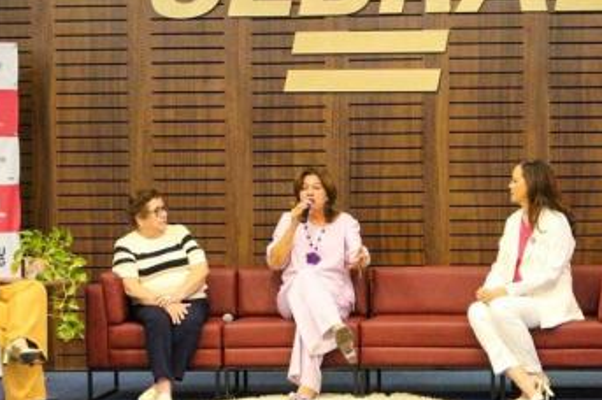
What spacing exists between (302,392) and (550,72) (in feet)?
8.51

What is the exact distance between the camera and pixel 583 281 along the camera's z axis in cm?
853

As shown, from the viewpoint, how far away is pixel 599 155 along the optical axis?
369 inches

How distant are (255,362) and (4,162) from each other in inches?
82.1

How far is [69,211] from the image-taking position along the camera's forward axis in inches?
387

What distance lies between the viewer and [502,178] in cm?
947

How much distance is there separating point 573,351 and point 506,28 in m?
2.26

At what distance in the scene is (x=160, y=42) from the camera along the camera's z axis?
975 cm

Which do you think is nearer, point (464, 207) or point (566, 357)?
point (566, 357)

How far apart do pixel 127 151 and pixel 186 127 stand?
40cm

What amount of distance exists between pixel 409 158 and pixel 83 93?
2.02 m

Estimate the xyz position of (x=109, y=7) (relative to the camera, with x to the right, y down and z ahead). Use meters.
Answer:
(-1.15, -1.16, 9.79)

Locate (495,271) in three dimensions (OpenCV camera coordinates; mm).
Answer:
(1030, 376, 8442)

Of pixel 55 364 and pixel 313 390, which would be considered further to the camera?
pixel 55 364

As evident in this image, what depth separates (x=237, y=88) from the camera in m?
9.70

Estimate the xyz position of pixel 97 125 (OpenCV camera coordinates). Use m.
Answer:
(-1.23, -0.45, 9.81)

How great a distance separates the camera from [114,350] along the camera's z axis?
8.32 metres

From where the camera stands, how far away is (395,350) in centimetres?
825

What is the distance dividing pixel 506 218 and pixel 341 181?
3.32 feet

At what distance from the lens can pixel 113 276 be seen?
8383 millimetres
